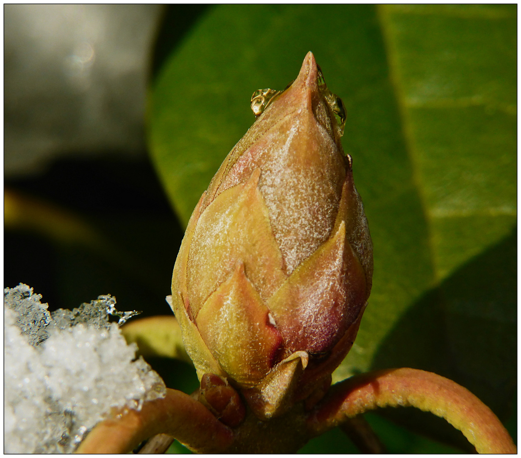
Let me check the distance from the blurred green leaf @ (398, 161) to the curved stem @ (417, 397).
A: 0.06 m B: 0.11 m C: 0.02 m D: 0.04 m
D: 0.04 m
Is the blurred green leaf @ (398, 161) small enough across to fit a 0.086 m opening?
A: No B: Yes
B: Yes
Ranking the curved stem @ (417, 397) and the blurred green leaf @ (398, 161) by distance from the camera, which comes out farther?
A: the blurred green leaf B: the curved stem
A: the blurred green leaf
